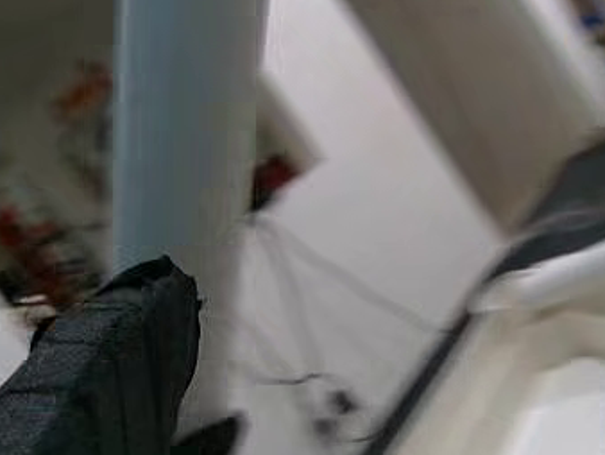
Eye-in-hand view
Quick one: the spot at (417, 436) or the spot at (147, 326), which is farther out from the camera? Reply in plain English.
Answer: The spot at (417, 436) lies farther out.
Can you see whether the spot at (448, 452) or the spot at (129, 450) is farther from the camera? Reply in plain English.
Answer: The spot at (448, 452) is further.
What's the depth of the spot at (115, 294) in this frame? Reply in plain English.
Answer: I'd say 9.6 centimetres.
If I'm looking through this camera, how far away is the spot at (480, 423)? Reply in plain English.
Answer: Roughly 41.7 centimetres from the viewpoint.
